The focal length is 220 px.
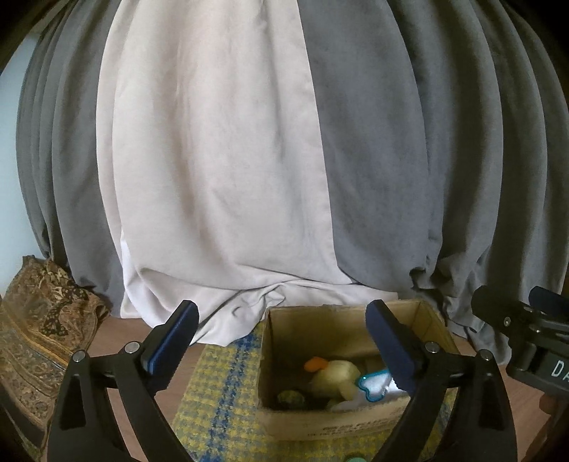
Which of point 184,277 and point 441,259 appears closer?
point 184,277

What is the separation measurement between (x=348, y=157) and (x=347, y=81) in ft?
0.438

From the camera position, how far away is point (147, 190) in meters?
0.259

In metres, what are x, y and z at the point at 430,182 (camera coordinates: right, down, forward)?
(0.254, -0.101, 0.302)

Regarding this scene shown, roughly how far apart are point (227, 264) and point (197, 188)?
15.1 cm

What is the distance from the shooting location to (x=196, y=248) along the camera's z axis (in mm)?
325

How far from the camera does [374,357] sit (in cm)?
32.5

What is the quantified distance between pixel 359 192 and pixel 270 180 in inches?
6.12

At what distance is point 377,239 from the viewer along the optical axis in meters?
0.378

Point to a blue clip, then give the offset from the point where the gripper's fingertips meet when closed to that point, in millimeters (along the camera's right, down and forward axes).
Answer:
(373, 386), offset (100, 123, 54)

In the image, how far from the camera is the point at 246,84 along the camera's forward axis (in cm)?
24.2

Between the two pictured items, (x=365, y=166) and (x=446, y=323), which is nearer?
(x=365, y=166)

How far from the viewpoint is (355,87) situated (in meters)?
0.265

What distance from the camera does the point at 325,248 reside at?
449mm

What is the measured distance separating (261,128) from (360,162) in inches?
6.53

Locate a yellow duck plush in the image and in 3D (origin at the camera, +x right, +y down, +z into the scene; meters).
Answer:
(334,377), at (0.073, 0.189, 0.256)

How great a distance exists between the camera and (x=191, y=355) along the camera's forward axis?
1.207 feet

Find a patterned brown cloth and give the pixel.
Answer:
[39,327]

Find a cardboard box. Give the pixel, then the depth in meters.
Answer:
(331, 425), 0.167 meters

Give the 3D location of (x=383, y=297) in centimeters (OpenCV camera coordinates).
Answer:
(23.6, 13.0, 45.7)

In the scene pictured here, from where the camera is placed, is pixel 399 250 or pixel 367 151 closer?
pixel 367 151
